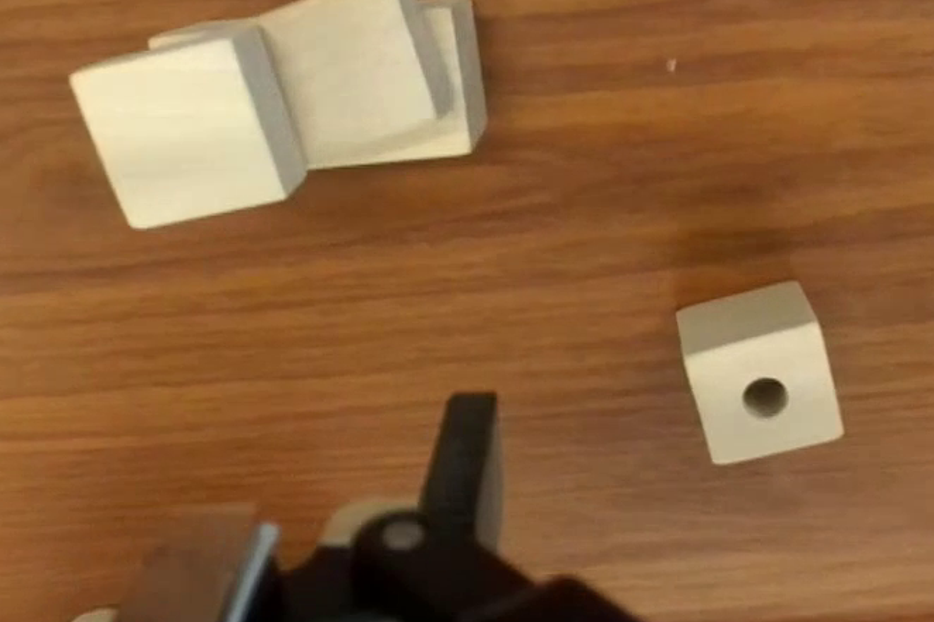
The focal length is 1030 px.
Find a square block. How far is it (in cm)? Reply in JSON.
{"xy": [751, 333], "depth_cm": 22.3}
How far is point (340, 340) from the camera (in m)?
0.257
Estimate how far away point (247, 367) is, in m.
0.260
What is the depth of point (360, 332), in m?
0.256
